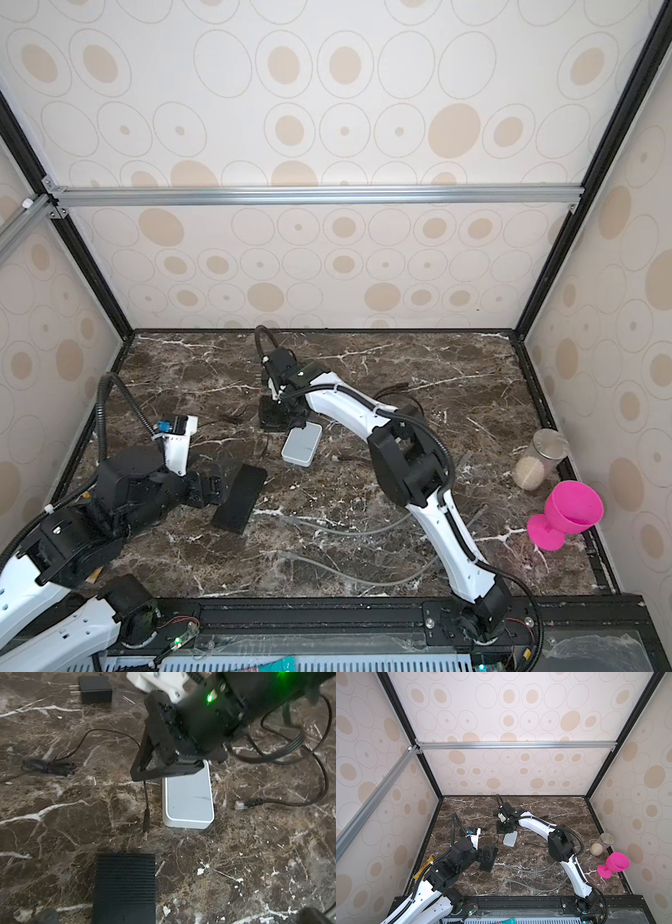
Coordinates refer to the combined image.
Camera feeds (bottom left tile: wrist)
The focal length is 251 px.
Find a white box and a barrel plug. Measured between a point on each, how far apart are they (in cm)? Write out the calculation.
White box: pixel (188, 805), depth ≈ 34.6 cm
Barrel plug: pixel (145, 824), depth ≈ 34.0 cm
Difference across the image ≈ 6.3 cm
Depth difference = 34.6 - 34.0 = 0.6 cm
Total distance = √(difference across the image² + depth difference²) = √(6.3² + 0.6²) = 6.3 cm
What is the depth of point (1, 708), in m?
0.37
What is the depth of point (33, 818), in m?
0.31
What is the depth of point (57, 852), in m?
0.30
